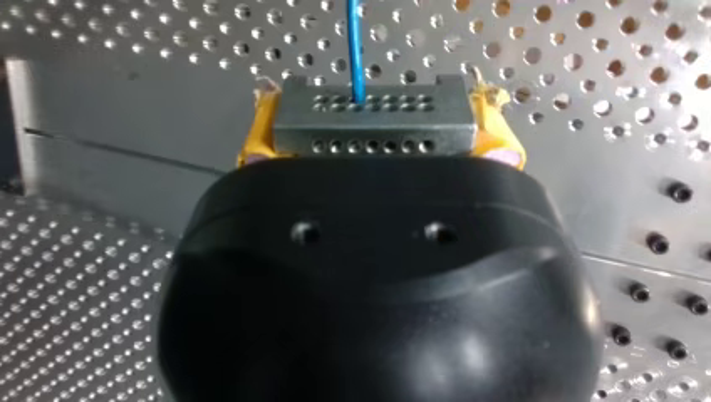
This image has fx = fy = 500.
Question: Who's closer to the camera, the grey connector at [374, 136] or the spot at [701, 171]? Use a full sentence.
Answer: In the depth comparison of the grey connector at [374, 136] and the spot at [701, 171], the closer one is the grey connector at [374, 136].

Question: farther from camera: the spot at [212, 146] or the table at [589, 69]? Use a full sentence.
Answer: Given the spot at [212, 146] and the table at [589, 69], the farther one from the lens is the spot at [212, 146].

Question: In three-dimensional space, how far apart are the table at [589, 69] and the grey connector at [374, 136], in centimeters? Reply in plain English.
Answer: Straight-line distance, the table at [589, 69] to the grey connector at [374, 136]: 18.2 cm.

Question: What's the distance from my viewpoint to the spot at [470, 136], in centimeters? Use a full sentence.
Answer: The camera is separated from the spot at [470, 136] by 11.6 cm.

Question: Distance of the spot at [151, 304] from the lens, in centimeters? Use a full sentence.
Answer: Seen from the camera, the spot at [151, 304] lies at a depth of 38.6 cm.

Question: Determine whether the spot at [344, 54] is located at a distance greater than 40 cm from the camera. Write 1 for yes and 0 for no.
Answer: 0

